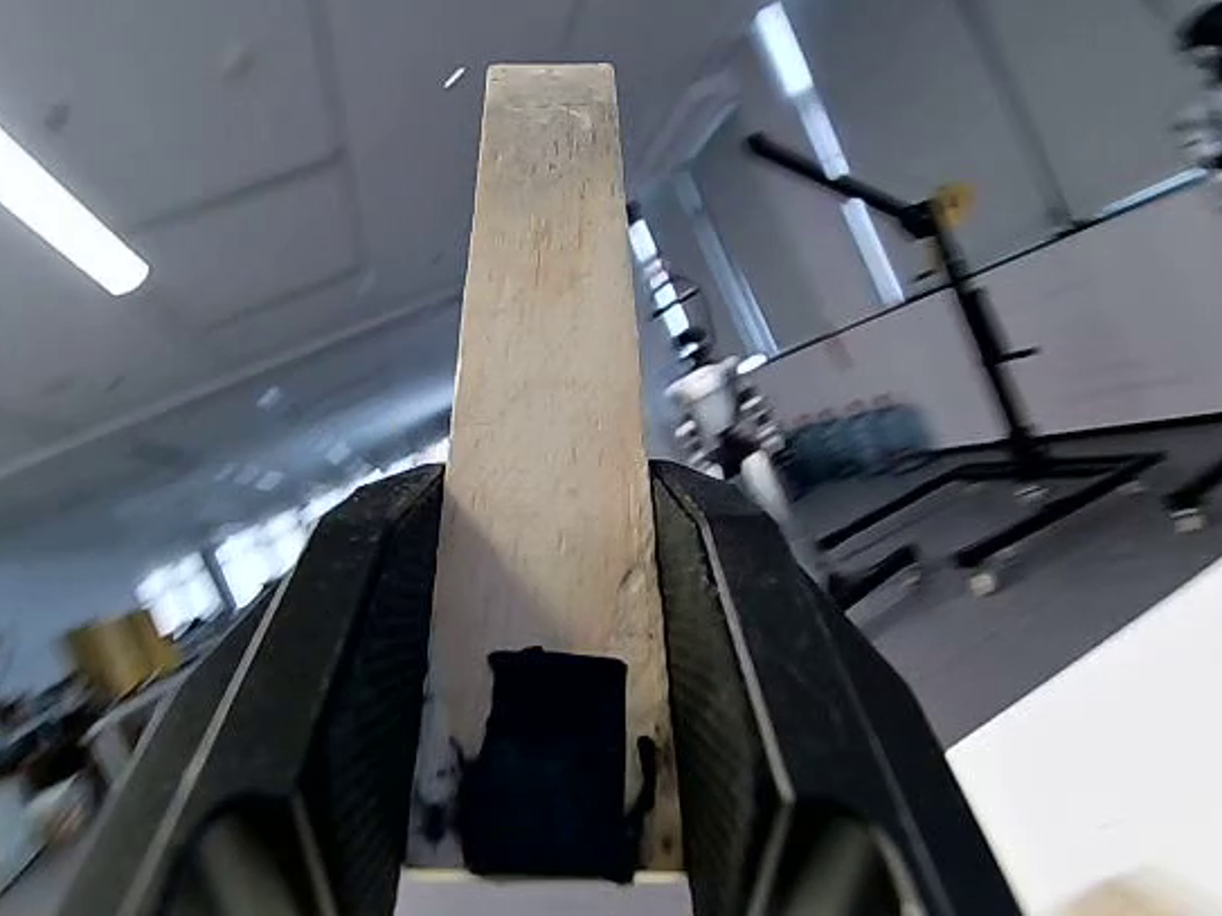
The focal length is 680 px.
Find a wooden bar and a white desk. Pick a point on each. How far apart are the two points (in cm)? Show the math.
Wooden bar: pixel (547, 309), depth ~ 10.4 cm
White desk: pixel (1171, 703), depth ~ 45.6 cm
Difference in the image plane ~ 45.8 cm
Depth difference = 45.6 - 10.4 = 35.2 cm
Straight-line distance = sqrt(difference in the image plane**2 + depth difference**2) = sqrt(45.8**2 + 35.2**2) = 57.8 cm
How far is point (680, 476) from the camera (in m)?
0.089
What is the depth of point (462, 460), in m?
0.090
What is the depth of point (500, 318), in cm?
10.2
